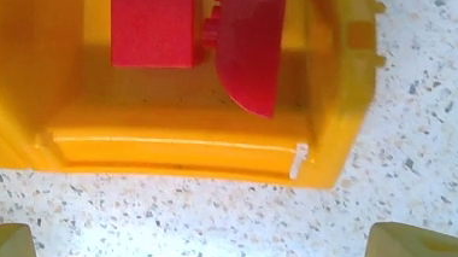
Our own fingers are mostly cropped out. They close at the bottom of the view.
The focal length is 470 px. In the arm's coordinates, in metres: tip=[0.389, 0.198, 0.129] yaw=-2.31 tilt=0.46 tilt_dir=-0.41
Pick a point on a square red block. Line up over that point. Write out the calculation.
Square red block: at (154, 12)
Where the gripper would land: (233, 160)
Error right in the image: about -0.029 m
Error up in the image: about 0.054 m
Image right, in the arm's axes = (cos(yaw), sin(yaw)) = (cos(-2.31), sin(-2.31)) = (-0.674, -0.739)
Image up, in the arm's axes = (-sin(yaw), cos(yaw)) = (0.739, -0.674)
Move = error right * image right + error up * image up = -0.029 * (-0.674, -0.739) + 0.054 * (0.739, -0.674) = (0.059, -0.015) m
Target = tip + move = (0.389, 0.198) + (0.059, -0.015) = (0.448, 0.183) m
Length of the move = sqrt(0.059^2 + (-0.015)^2) = 0.061 m
Lined up before the move (within 0.02 m)? 0.061 >= 0.02, so no
